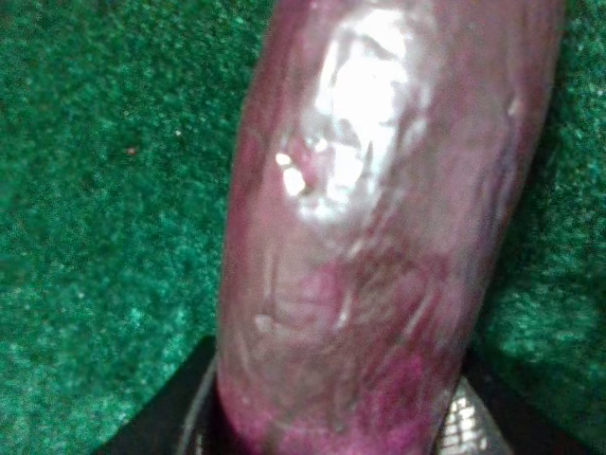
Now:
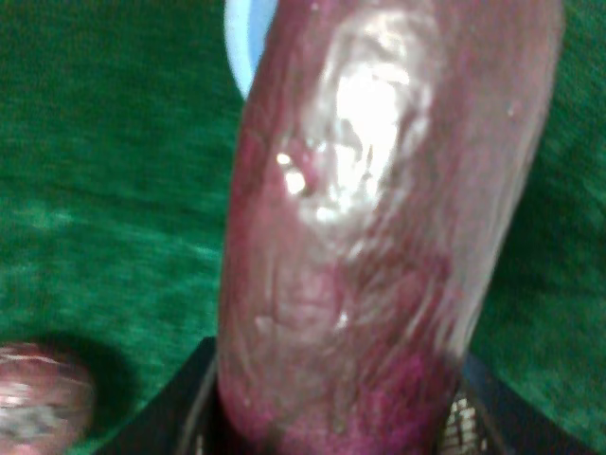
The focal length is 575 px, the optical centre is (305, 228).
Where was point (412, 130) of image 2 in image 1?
moved
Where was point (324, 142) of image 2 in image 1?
moved
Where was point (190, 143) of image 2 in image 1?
out of view
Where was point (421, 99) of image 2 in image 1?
moved
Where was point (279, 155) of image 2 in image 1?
moved
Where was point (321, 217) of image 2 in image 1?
moved
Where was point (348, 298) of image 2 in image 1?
moved
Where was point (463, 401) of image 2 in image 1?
moved
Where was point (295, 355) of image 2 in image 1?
moved
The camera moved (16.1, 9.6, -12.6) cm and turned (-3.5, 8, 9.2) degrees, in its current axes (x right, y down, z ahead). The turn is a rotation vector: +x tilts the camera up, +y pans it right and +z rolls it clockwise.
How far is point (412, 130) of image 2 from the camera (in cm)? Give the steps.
In image 1: it moved, so can't triangulate
Estimated depth ≈ 6.7 cm
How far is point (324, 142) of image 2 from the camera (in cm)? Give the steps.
In image 1: it moved, so can't triangulate
Estimated depth ≈ 6.9 cm
